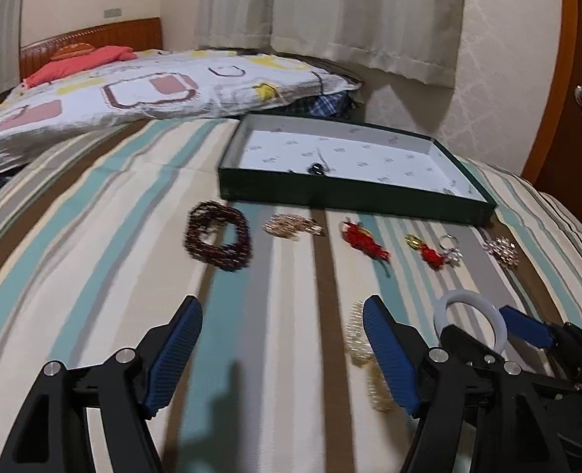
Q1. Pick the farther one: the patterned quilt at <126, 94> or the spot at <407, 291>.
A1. patterned quilt at <126, 94>

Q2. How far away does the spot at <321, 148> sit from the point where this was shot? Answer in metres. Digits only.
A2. 0.390

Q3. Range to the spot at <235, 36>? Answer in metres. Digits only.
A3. 1.131

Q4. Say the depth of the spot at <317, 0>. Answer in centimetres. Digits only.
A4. 79.4

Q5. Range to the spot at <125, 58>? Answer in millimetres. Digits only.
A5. 1426

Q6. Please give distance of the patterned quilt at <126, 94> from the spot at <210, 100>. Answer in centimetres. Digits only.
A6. 22.4

